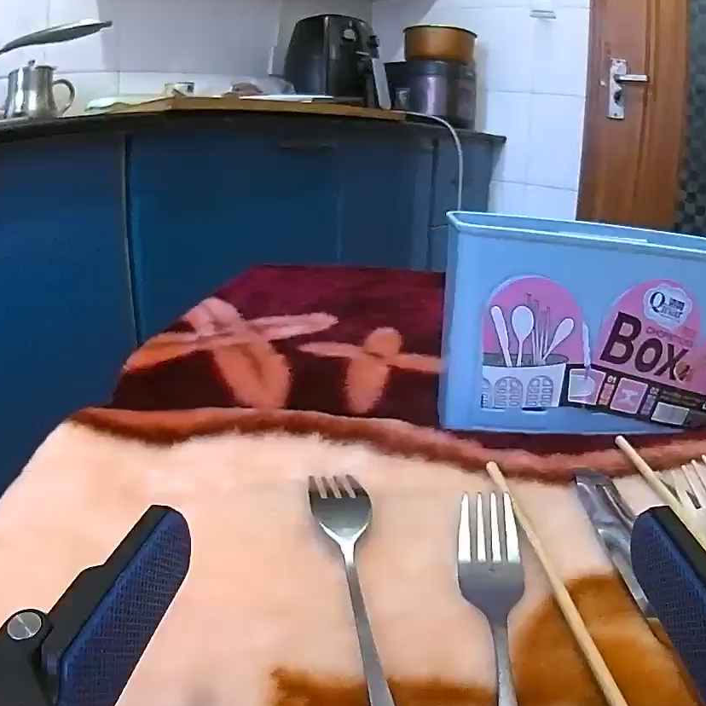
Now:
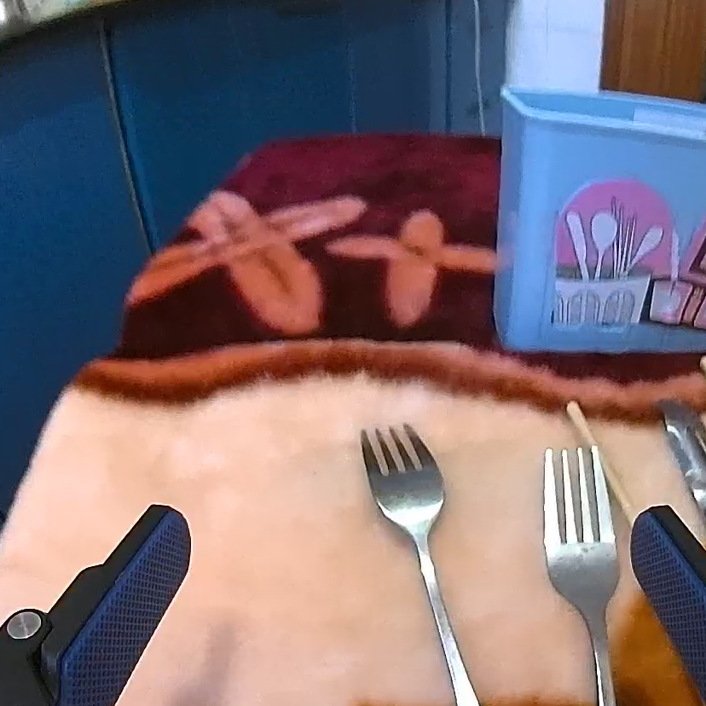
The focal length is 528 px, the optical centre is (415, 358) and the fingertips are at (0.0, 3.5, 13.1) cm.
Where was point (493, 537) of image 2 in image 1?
[411, 553]
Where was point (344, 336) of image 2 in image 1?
[305, 409]
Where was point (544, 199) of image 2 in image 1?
[472, 298]
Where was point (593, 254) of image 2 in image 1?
[514, 343]
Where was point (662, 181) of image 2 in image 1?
[572, 278]
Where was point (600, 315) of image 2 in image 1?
[523, 399]
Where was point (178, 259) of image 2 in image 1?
[170, 343]
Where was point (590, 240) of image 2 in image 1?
[511, 331]
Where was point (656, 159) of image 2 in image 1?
[567, 260]
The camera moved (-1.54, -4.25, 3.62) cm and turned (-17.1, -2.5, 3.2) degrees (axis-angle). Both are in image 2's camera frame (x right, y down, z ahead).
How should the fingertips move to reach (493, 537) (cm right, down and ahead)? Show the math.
In image 1: (411, 553)
Lens distortion: small
With the camera's turn undone = (411, 553) rotated by (17.1, 2.5, -3.2) degrees = (440, 387)
Disparity in y = 387 - 537 = -150 px
Pixels from centre = 387 - 358 = 29 px
Depth = (focal length * move down - pixels from centre * move ahead) / disparity = (528 * (-4.25) - 29 * 3.62) / (-150) = (-2244 - 104.98) / (-150) = -2348.98 / (-150) = 15.7 cm
Right of the camera: about 2.4 cm
Down from the camera: about 5.6 cm
Offset = (right, down, depth) - fingertips = (2.4, 5.6, 15.7) - (0.0, 3.5, 13.1) = (2.4, 2.1, 2.6) cm
If I closed now, would that point be between the fingertips? no
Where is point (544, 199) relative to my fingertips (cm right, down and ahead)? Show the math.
In image 1: (472, 298)
Lens distortion: too large to triangulate
Estimated depth: about 19.1 cm
Right of the camera: about 4.9 cm
Down from the camera: about -6.0 cm
Offset = (right, down, depth) - fingertips = (4.9, -6.0, 19.1) - (0.0, 3.5, 13.1) = (4.9, -9.5, 6.0) cm
If I closed now, would that point be between the fingertips? no
